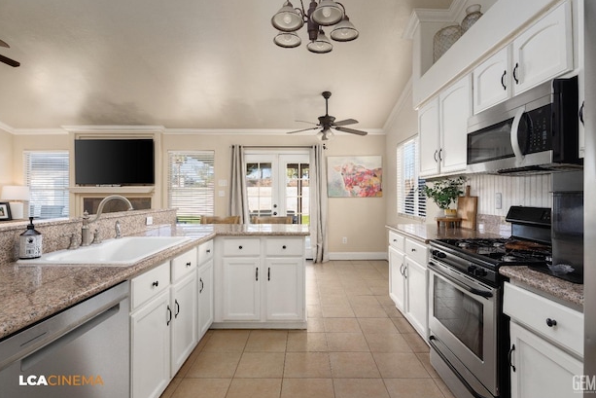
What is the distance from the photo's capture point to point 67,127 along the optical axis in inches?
227

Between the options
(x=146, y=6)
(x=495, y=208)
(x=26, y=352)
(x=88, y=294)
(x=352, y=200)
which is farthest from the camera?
(x=352, y=200)

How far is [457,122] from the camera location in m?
2.56

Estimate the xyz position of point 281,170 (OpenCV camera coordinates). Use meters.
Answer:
(-0.30, -0.52, 5.94)

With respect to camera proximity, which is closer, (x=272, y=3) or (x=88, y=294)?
(x=88, y=294)

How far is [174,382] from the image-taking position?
215 centimetres

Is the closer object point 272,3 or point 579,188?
point 579,188

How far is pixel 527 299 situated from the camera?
1.39 m

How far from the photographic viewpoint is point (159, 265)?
6.19ft

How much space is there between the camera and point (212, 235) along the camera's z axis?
9.31 feet

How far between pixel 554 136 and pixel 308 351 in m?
2.15

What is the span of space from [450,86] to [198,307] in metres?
2.72

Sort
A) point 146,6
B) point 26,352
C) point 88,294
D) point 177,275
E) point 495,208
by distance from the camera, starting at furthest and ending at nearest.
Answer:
1. point 146,6
2. point 495,208
3. point 177,275
4. point 88,294
5. point 26,352

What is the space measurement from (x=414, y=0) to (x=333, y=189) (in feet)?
11.0

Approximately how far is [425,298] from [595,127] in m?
1.90

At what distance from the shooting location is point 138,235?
277 cm

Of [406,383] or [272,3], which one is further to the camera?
[272,3]

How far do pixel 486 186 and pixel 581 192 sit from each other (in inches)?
58.9

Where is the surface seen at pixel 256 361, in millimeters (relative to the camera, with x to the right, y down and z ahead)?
(-312, 1212, 2425)

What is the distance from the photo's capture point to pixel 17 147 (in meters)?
6.05

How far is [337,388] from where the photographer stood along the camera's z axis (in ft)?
6.88

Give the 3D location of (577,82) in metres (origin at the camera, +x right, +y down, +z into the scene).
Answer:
(1.27, -0.53, 1.46)

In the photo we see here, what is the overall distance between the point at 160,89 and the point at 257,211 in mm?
2546
